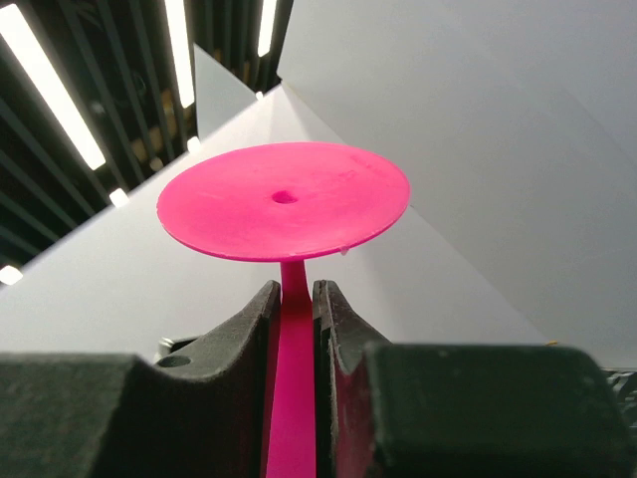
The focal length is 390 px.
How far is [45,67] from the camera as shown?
1.776 meters

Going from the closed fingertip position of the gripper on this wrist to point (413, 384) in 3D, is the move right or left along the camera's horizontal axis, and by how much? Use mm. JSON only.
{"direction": "right", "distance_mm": 16}

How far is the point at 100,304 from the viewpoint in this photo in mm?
722

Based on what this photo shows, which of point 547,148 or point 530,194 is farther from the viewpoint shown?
point 530,194

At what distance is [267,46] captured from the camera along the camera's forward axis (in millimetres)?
3054

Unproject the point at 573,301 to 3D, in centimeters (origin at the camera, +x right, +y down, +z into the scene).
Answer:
(50.5, 11.6, 76.9)

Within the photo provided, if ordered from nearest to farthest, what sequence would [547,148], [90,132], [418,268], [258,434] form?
1. [258,434]
2. [547,148]
3. [418,268]
4. [90,132]

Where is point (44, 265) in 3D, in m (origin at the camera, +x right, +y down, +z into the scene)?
(-0.512, 0.042, 0.721)

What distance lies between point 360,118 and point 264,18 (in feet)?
7.765

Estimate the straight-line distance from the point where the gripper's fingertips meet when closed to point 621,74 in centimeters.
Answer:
55.6

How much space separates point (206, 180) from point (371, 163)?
5.4 cm

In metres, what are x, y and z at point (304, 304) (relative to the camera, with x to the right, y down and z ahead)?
(-0.005, 0.019, 0.124)

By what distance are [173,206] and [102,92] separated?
8.090 feet

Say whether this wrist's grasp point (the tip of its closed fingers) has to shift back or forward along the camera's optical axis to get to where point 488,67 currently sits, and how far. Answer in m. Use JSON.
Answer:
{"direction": "forward", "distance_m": 0.444}

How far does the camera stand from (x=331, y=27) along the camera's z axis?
74.7 centimetres

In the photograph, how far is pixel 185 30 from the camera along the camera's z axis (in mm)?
2255

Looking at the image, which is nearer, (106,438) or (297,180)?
(106,438)

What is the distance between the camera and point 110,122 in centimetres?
240.0

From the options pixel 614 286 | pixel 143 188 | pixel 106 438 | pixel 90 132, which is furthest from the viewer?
pixel 90 132

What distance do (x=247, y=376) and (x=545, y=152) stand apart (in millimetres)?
687

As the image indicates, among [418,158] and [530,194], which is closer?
[530,194]

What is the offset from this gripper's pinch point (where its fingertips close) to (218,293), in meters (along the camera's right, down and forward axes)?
(-0.191, 0.083, 0.623)

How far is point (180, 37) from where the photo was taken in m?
2.277

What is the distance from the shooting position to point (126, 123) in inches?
99.42

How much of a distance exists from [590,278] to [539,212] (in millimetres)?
157

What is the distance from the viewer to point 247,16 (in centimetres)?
259.5

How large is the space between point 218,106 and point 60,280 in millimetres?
681
